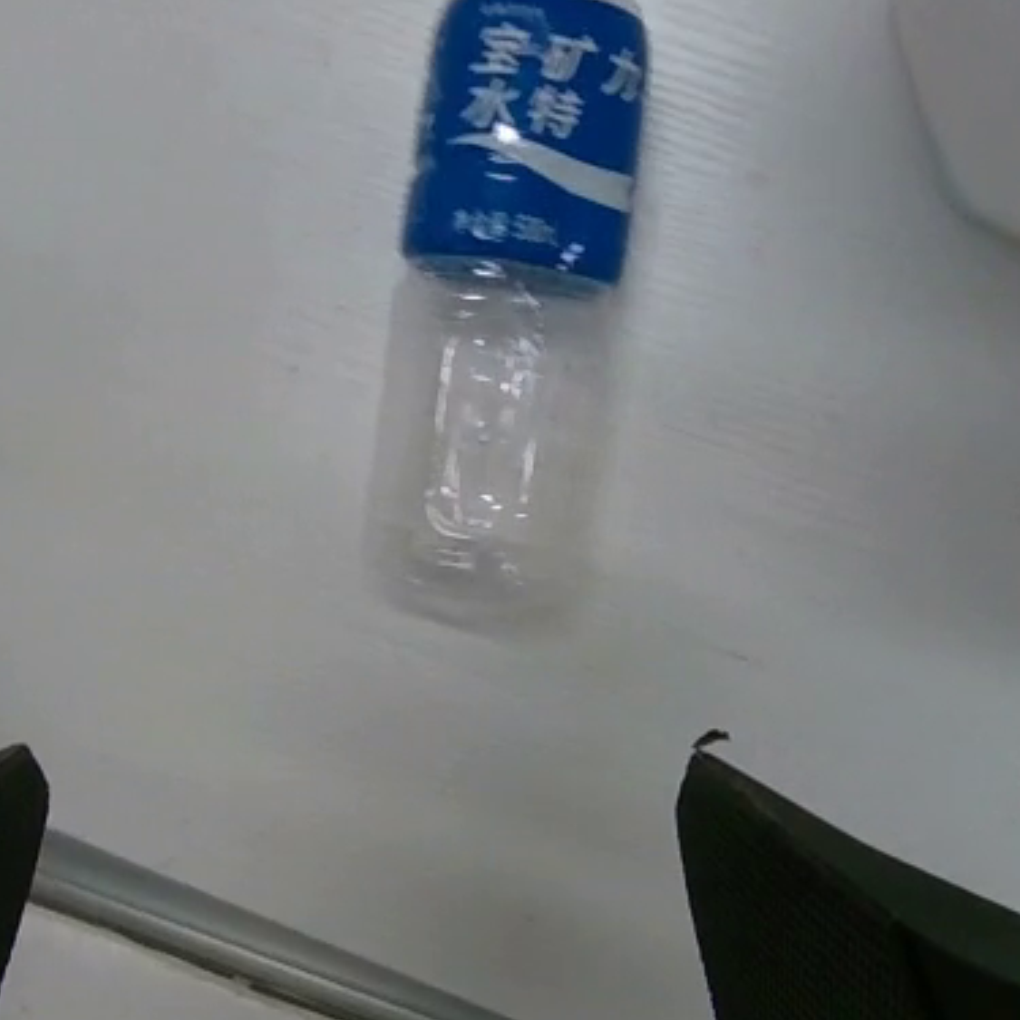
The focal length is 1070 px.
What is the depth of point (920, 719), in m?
0.345
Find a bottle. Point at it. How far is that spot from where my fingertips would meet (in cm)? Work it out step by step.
Where the fingertips would meet: pixel (358, 774), depth ~ 14.9 cm
Bottle: pixel (531, 110), depth ~ 27.4 cm
Ahead = object depth - fingertip depth = 27.4 - 14.9 = 12.5 cm
Right of the fingertips ~ 3.9 cm
Down from the fingertips ~ -15.8 cm
Total distance = sqrt(ahead**2 + right**2 + down**2) = sqrt(12.5**2 + 3.9**2 + (-15.8)**2) = 20.5 cm
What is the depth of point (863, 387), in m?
0.328
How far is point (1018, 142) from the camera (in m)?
0.305
